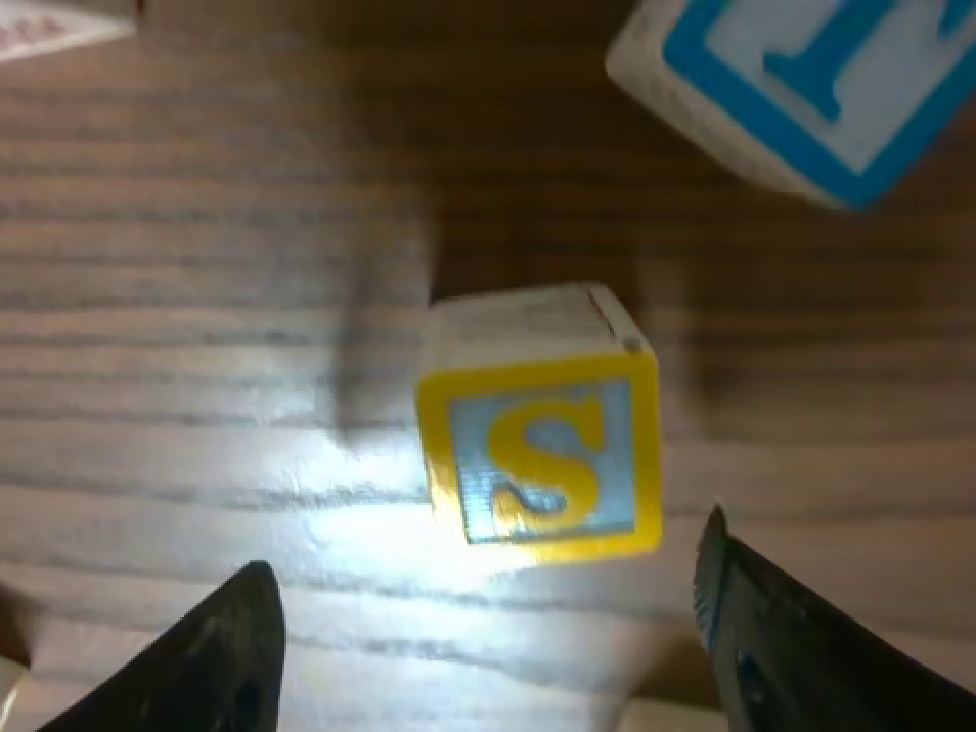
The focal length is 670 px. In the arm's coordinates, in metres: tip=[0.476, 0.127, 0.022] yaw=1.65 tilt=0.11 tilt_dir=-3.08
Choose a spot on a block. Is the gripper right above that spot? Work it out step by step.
Block: pixel (535, 391)
Going straight down, the gripper lands at: (472, 502)
Gap right in the image ≈ 0.008 m
Gap up in the image ≈ 0.034 m
Image right, in the arm's axes = (cos(yaw), sin(yaw)) = (cos(1.65), sin(1.65)) = (-0.079, 0.997)
Image up, in the arm's axes = (-sin(yaw), cos(yaw)) = (-0.997, -0.079)
Move = gap right · image right + gap up · image up = 0.008 · (-0.079, 0.997) + 0.034 · (-0.997, -0.079) = (-0.035, 0.005) m
Goal = tip + move = (0.476, 0.127) + (-0.035, 0.005) = (0.441, 0.132) m
Distance to move = √((-0.035)² + 0.005²) = 0.035 m
Lined up (within 0.02 m)? 0.035 ≥ 0.02, so no
